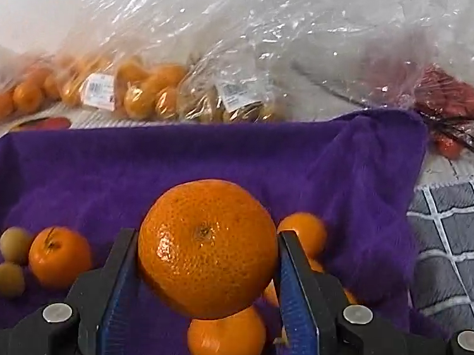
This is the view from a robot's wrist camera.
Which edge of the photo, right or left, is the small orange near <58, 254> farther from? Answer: right
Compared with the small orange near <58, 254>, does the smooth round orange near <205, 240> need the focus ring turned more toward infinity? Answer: no
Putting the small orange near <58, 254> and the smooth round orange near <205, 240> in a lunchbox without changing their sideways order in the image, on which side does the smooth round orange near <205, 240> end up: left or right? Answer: right
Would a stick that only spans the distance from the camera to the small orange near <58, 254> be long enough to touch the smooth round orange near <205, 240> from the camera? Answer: yes
